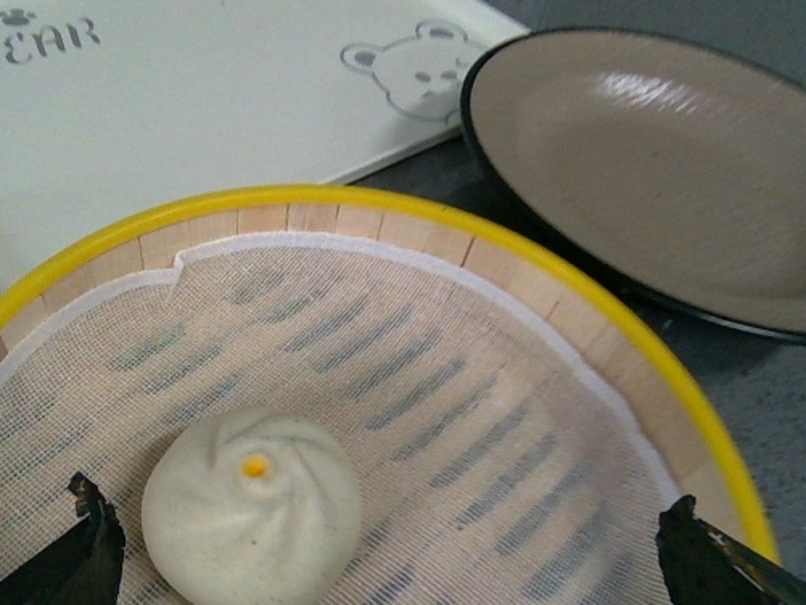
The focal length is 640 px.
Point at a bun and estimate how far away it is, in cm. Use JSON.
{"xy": [251, 515], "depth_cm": 15.1}
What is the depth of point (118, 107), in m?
0.341
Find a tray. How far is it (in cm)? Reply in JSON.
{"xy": [137, 121], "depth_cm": 33.4}
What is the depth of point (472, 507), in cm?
19.3
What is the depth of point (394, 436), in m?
0.205
